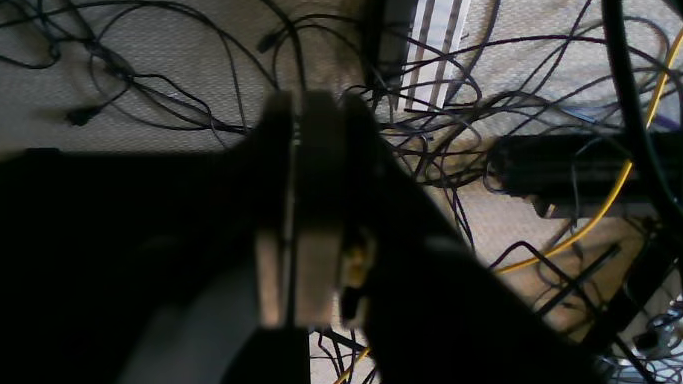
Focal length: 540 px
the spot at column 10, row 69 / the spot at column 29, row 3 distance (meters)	0.111
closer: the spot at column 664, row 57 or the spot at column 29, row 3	spot at column 29, row 3
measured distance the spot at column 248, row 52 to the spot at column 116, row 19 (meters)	0.173
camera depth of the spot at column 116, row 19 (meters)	0.669
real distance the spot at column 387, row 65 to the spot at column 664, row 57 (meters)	0.376
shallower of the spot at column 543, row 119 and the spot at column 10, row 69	spot at column 10, row 69
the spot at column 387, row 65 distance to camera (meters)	0.722
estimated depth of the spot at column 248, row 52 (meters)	0.709
